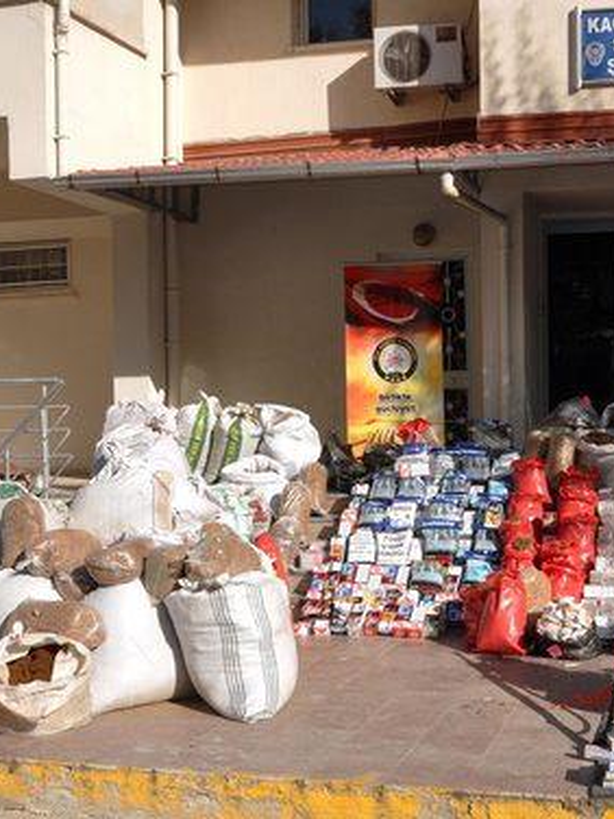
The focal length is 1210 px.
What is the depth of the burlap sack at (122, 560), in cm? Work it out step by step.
Endpoints: (85, 563), (150, 552)
Actual size ≈ 35.4 cm
Size in pixels = √((150 - 85)² + (563 - 552)²) = 66 px
Distance = focal length · actual size / size in pixels = 1210 · 35.4 / 66 = 649.0 cm
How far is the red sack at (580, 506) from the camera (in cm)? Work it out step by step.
Endpoints: (555, 504), (598, 504)
Actual size ≈ 31.4 cm
Size in pixels = 598 - 555 = 43 px
Distance = focal length · actual size / size in pixels = 1210 · 31.4 / 43 = 883.6 cm
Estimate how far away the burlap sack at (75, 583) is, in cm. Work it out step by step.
Endpoints: (53, 583), (96, 583)
Actual size ≈ 24.4 cm
Size in pixels = 96 - 53 = 43 px
Distance = focal length · actual size / size in pixels = 1210 · 24.4 / 43 = 686.6 cm
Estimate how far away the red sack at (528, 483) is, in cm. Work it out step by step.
Endpoints: (531, 457), (531, 497)
Actual size ≈ 30.1 cm
Size in pixels = 497 - 457 = 40 px
Distance = focal length · actual size / size in pixels = 1210 · 30.1 / 40 = 910.5 cm
